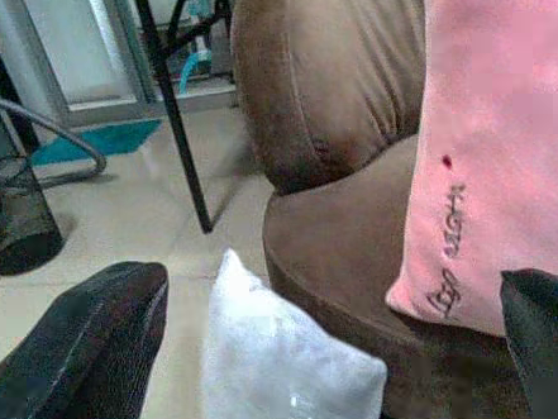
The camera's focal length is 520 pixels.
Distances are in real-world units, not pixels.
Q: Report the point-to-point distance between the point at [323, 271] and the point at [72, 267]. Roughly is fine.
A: 986 mm
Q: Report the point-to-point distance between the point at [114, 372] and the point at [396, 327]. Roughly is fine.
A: 433 mm
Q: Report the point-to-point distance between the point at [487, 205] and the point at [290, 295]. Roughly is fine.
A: 297 mm
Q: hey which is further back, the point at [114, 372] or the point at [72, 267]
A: the point at [72, 267]
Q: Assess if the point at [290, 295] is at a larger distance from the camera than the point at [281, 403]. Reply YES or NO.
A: YES
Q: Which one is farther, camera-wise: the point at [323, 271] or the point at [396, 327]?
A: the point at [323, 271]
